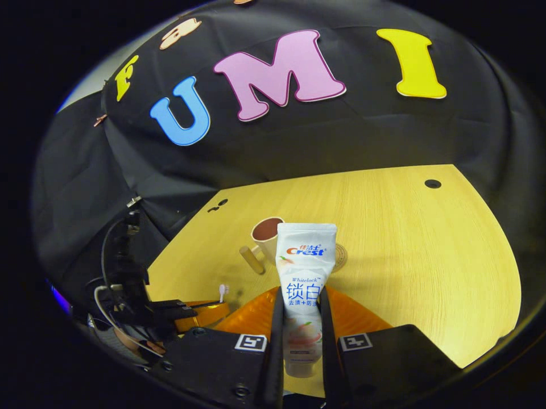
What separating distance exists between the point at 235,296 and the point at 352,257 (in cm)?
27.1

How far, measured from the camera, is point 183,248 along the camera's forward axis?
0.644m

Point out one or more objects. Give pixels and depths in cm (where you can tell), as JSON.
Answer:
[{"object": "white toothpaste tube", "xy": [305, 267], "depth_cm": 12.6}, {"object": "cup", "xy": [265, 233], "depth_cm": 39.7}, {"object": "coaster", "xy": [339, 255]}, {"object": "desktop", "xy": [418, 255], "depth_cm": 24.4}]

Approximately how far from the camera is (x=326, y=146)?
22.72 inches

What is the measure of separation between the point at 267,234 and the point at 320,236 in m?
0.267

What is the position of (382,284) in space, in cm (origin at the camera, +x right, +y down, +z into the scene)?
(18.1, 15.6, 24.1)

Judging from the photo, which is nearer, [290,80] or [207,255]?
[290,80]

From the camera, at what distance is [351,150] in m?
0.556

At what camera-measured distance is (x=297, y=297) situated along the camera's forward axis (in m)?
0.111

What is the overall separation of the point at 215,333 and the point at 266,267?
350mm

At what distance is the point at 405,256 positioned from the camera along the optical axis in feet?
0.853

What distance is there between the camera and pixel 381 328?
2.40 inches

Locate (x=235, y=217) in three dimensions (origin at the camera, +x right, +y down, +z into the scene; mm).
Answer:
(-143, 56, 676)

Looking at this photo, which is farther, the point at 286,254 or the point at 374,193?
the point at 374,193

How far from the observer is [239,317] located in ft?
0.295

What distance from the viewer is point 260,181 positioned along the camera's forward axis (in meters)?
0.822

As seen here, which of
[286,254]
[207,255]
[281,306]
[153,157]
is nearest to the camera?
[281,306]

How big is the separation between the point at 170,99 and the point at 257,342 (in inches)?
33.28
